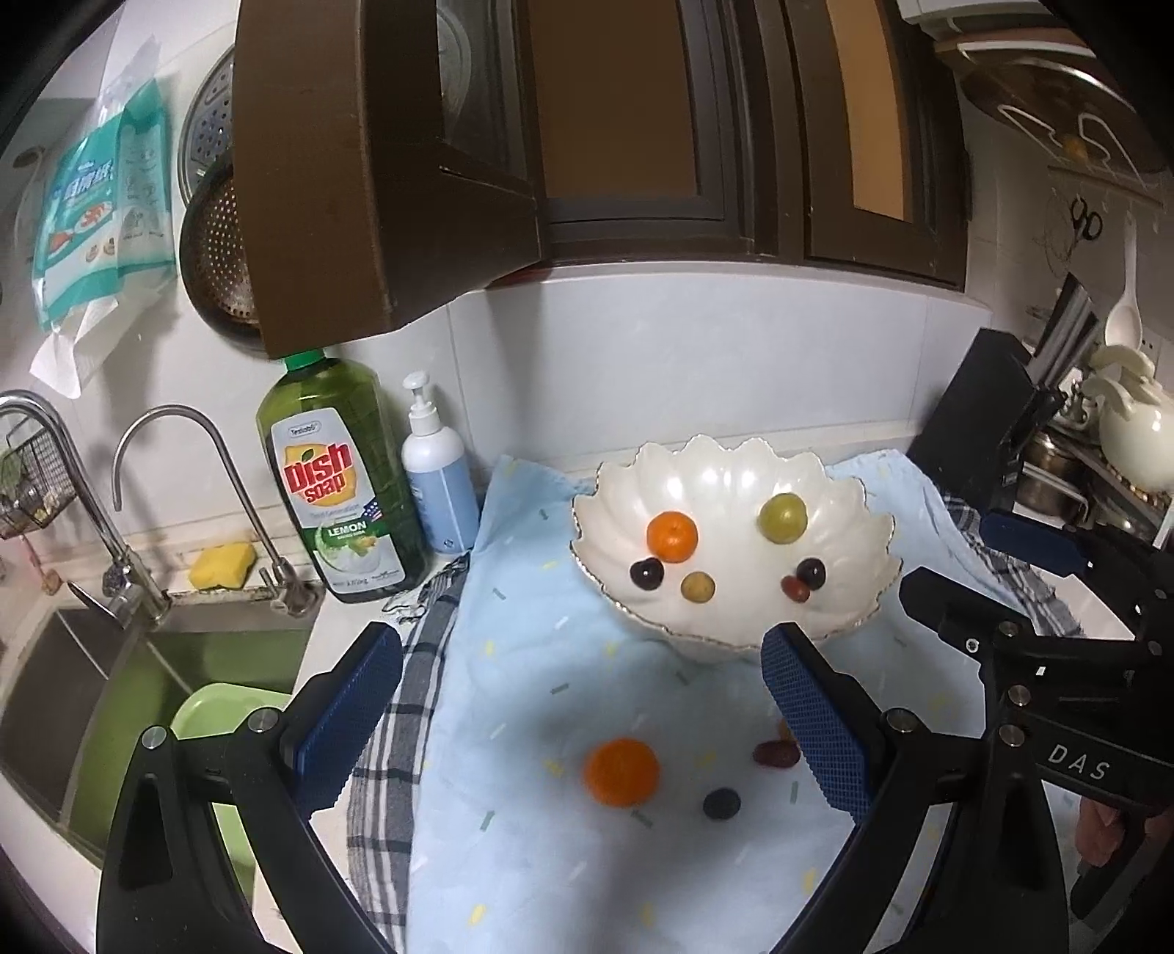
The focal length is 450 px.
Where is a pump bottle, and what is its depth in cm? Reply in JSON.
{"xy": [439, 470], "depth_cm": 38.2}
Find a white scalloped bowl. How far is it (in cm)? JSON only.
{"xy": [734, 470], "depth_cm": 46.5}
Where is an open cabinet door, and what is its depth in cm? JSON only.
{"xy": [367, 169], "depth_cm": 9.5}
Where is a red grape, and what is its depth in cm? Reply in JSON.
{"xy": [775, 753], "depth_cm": 23.6}
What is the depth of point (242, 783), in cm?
4.6
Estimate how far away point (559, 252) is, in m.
0.459
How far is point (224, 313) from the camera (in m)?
0.292
